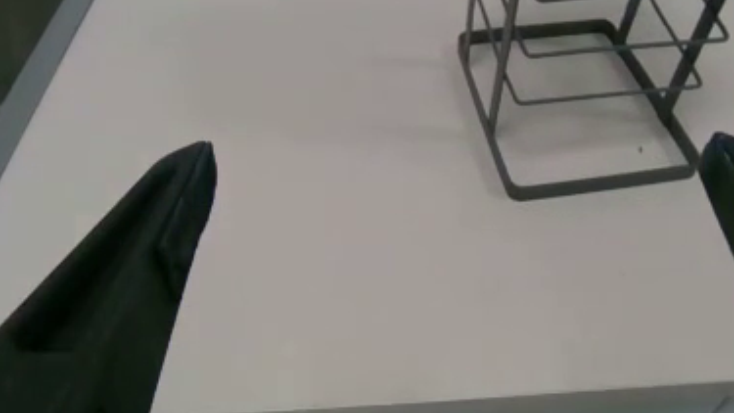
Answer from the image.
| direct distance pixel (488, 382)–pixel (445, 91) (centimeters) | 20.7 |
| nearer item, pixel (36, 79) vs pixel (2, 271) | pixel (2, 271) |
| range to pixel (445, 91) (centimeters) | 41.7 |
